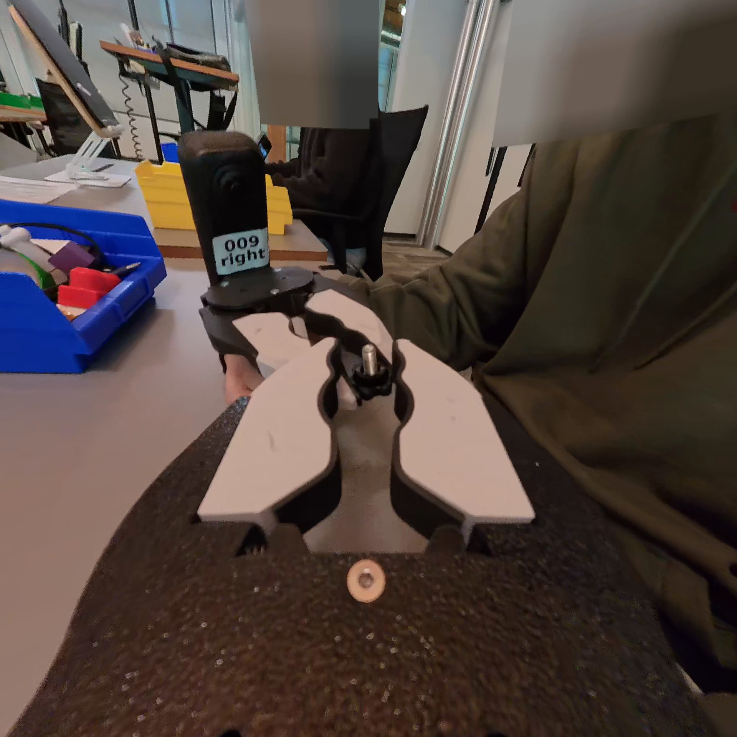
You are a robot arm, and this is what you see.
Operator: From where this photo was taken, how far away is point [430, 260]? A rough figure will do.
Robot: 353 cm
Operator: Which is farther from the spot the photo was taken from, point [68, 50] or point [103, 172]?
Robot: point [103, 172]
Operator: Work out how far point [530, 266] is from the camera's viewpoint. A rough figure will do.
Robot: 34 cm
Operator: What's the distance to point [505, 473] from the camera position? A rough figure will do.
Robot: 7 cm
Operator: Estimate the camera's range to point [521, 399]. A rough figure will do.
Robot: 31 cm
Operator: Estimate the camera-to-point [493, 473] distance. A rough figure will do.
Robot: 7 cm
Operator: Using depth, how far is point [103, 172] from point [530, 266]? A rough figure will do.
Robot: 140 cm
